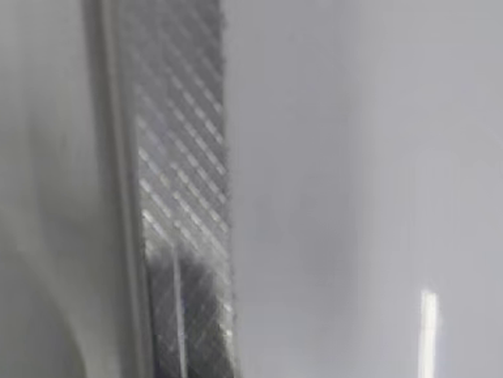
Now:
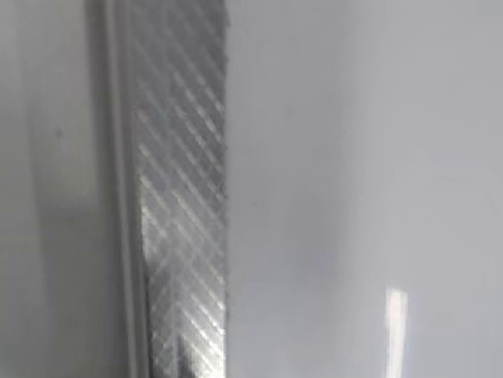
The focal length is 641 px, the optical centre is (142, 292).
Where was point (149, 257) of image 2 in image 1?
[151, 260]
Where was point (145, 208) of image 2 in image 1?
[146, 211]
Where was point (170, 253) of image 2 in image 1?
[173, 255]
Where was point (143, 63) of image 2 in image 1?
[142, 69]
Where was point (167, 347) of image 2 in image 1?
[173, 350]
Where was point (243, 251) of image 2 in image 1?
[250, 253]
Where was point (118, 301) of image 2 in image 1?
[126, 306]
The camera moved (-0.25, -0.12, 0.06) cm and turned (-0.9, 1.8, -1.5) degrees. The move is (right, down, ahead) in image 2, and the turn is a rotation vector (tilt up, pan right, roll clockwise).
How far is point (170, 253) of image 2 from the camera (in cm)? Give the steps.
In image 1: (173, 255)
Lens distortion: small
Without the rotation = (173, 255) rotated by (0.9, -1.8, 1.5) degrees = (154, 245)
Shift in x = 154 - 170 = -16 px
Pixels from centre = 154 - 142 = 12 px
Depth = (focal length * move right - pixels from centre * move ahead) / shift = (641 * (-0.25) - 12 * 0.06) / (-16) = (-160.25 - 0.72) / (-16) = -160.97 / (-16) = 10.1 cm
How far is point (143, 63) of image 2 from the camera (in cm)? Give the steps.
In image 1: (142, 69)
Lens distortion: small
Without the rotation = (142, 69) rotated by (0.9, -1.8, 1.5) degrees = (128, 57)
Shift in x = 128 - 143 = -15 px
Pixels from centre = 128 - 142 = -14 px
Depth = (focal length * move right - pixels from centre * move ahead) / shift = (641 * (-0.25) - (-14) * 0.06) / (-15) = (-160.25 - (-0.84)) / (-15) = -159.41 / (-15) = 10.6 cm
